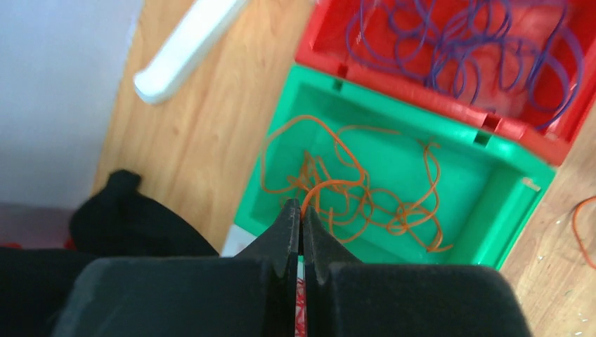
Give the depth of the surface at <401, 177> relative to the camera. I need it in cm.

approx. 25.3 cm

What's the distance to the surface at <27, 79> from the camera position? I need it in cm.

approx. 27.4 cm

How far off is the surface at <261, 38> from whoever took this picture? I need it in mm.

approx. 291 mm

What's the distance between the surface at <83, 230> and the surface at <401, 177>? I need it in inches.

approx. 12.6 in

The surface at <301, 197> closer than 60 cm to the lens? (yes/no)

yes

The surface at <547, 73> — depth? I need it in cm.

approx. 20.4 cm

